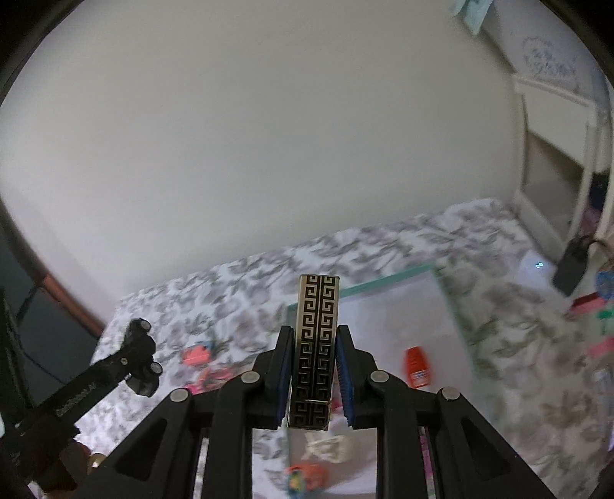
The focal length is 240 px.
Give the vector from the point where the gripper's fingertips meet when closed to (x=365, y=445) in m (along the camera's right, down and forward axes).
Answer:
(0.062, 0.167, 0.085)

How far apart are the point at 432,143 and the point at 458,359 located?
1.228 ft

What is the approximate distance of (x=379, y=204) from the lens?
45.7cm

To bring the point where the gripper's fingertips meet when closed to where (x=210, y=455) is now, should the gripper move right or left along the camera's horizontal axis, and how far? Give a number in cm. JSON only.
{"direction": "left", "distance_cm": 2.7}

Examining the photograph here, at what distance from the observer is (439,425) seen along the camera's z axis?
0.06 m

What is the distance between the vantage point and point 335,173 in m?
0.42

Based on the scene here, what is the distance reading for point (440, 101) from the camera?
30.1 cm

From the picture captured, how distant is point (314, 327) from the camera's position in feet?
0.38

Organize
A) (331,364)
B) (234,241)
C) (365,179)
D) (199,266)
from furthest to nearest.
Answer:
(199,266)
(234,241)
(365,179)
(331,364)

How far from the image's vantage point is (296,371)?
10.7cm

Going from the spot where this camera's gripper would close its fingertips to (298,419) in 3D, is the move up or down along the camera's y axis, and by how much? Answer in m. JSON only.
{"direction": "down", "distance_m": 0.035}

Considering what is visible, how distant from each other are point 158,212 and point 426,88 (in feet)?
2.17

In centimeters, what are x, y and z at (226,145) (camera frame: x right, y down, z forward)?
(-16.7, -24.6, 39.8)

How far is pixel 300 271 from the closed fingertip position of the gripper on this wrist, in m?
0.33

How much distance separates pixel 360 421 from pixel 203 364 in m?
0.40

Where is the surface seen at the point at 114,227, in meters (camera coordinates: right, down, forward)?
(-0.616, -0.135, 0.542)

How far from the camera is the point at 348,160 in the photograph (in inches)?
15.96

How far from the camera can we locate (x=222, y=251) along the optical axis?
0.58 m

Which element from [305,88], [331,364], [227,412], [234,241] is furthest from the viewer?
[234,241]

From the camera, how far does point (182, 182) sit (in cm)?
45.4

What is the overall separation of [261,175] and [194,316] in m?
0.34

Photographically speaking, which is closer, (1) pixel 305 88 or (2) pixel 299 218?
(1) pixel 305 88

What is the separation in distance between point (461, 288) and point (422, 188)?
0.744 ft

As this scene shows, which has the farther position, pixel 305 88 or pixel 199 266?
pixel 199 266

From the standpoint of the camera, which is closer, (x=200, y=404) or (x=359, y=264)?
(x=200, y=404)

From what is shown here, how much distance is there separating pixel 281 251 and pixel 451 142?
429mm

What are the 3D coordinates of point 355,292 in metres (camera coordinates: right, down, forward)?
(0.067, 0.034, 0.350)
